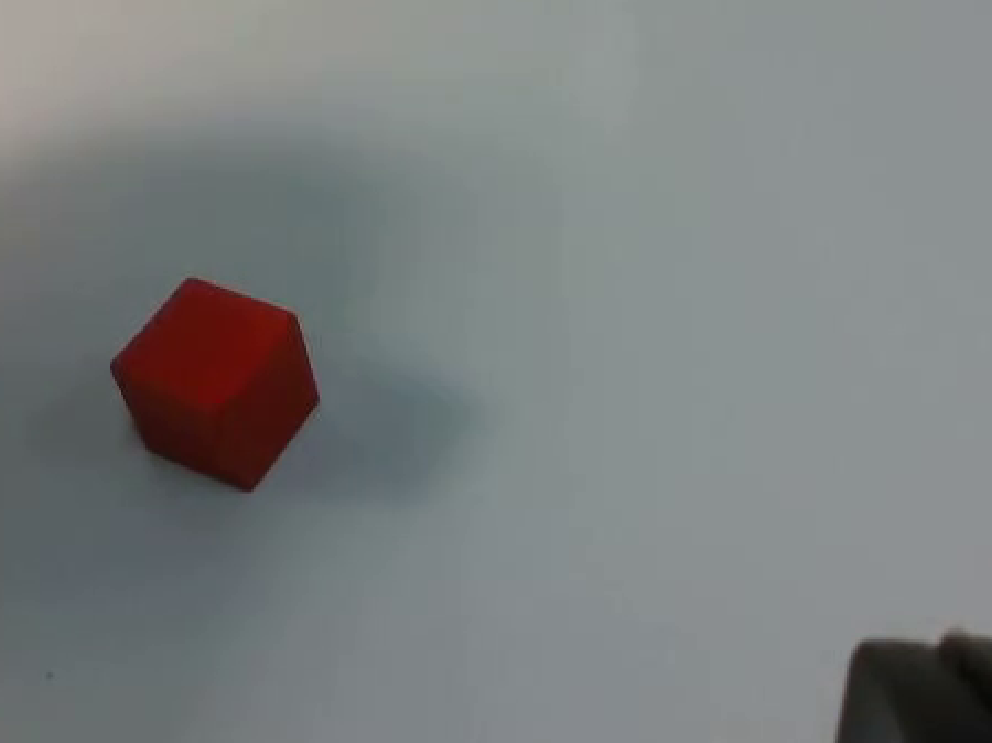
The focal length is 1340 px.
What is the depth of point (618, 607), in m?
0.45
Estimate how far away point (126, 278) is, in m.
0.58
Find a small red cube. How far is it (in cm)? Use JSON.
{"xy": [221, 384], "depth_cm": 46.7}
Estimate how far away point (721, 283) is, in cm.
53.9
